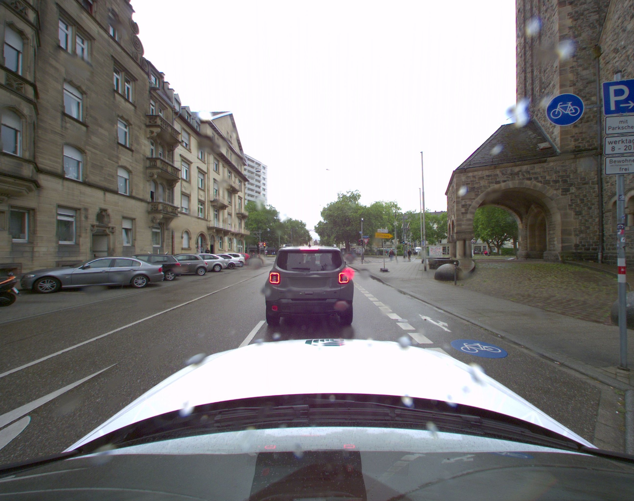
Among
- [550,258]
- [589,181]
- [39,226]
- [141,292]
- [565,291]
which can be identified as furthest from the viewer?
[550,258]

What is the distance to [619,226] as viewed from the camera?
40.9ft

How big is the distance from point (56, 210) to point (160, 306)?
11.9 m

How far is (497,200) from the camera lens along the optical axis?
776 inches

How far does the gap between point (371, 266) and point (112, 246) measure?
19991mm

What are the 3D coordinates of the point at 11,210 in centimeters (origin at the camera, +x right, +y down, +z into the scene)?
(-1448, -178, 1110)

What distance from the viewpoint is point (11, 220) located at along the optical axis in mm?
11081

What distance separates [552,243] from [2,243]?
29.4m

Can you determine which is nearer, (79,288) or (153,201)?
(79,288)

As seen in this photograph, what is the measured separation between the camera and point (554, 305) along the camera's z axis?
20.1ft

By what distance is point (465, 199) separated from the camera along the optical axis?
1602cm

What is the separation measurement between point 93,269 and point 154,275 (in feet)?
7.00

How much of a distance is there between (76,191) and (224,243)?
22247 mm

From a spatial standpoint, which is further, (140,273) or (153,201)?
(153,201)

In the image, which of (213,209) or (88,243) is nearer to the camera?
(88,243)

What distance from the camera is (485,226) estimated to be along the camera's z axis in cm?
5817

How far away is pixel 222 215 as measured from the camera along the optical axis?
35535mm

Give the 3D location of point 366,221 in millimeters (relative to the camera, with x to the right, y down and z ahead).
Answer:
(13284, -7918, 69654)

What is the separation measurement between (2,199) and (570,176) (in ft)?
95.0

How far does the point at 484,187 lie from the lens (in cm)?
1558

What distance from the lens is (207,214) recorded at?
1211 inches

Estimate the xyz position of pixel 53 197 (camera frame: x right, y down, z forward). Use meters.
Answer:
(-14.48, -2.76, 12.81)

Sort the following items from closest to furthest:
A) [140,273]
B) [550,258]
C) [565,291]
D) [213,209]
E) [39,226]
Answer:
[565,291] < [140,273] < [39,226] < [550,258] < [213,209]
